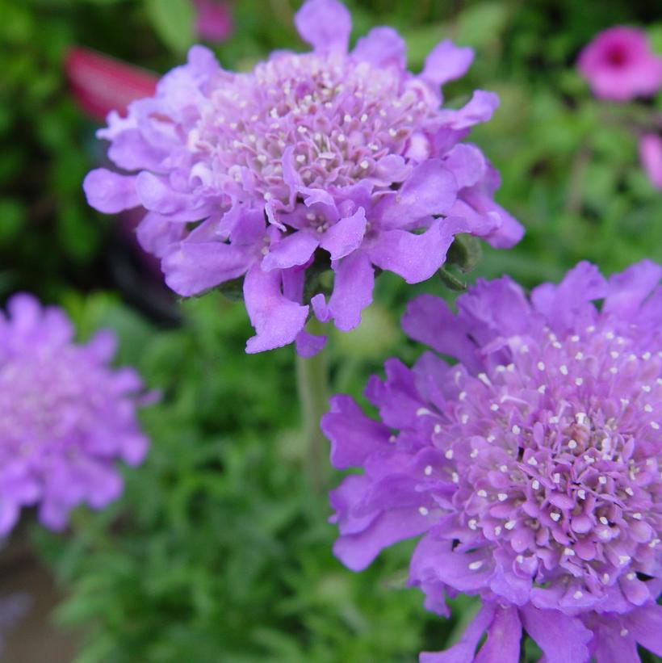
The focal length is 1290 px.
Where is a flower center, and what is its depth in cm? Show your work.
Location: (307, 121)
Endpoints: (188, 138), (435, 104)
Apparent span = sqrt((435 - 188)^2 + (138 - 104)^2) = 249 px
Real span ≈ 2.8 cm
Depth = focal length * real span / apparent span = 1290 * 2.8 / 249 = 14.5 cm
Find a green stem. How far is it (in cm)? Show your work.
Location: (314, 412)
Endpoints: (311, 321), (319, 493)
Apparent span = sqrt((319 - 311)^2 + (493 - 321)^2) = 172 px
Real span ≈ 2.3 cm
Depth = focal length * real span / apparent span = 1290 * 2.3 / 172 = 17.2 cm
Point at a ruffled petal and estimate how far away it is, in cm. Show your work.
Location: (416, 249)
Endpoints: (374, 263), (467, 228)
Apparent span = sqrt((467 - 374)^2 + (263 - 228)^2) = 99 px
Real span ≈ 1.0 cm
Depth = focal length * real span / apparent span = 1290 * 1.0 / 99 = 13.0 cm
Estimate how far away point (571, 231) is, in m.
0.241
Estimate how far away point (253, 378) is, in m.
0.226
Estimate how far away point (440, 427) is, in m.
0.145
